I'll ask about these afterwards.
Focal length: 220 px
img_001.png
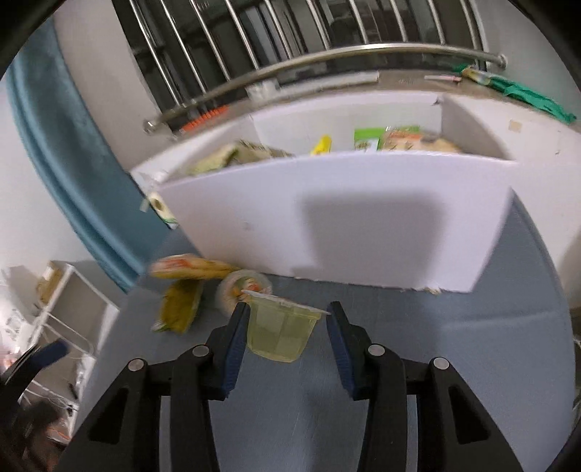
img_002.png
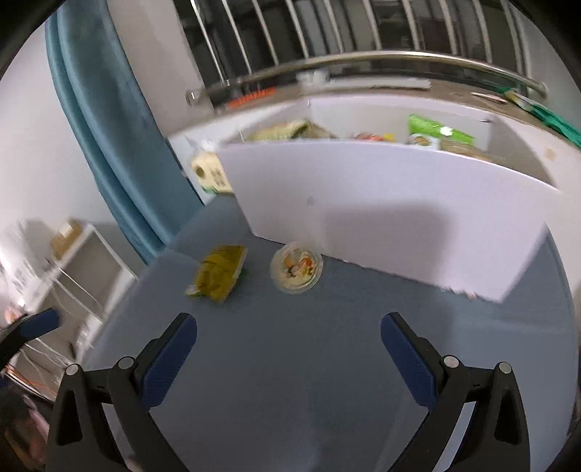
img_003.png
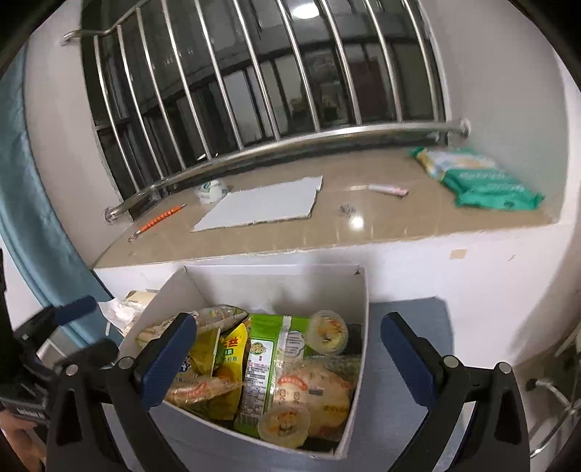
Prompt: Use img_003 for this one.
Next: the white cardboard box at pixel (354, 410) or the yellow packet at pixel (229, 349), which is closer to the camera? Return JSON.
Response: {"value": "white cardboard box"}

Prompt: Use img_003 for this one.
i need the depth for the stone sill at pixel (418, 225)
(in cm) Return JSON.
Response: {"value_cm": 28.1}

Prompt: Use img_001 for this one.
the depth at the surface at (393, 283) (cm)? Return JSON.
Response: {"value_cm": 16.1}

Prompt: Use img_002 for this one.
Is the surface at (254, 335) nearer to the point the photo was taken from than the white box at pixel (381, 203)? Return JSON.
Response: {"value": false}

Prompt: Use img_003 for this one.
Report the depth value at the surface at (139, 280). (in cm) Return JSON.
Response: {"value_cm": 43.8}

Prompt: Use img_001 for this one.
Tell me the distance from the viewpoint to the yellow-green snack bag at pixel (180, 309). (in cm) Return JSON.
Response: {"value_cm": 19.9}

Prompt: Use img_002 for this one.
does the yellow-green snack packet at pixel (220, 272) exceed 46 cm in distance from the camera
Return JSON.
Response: {"value": false}

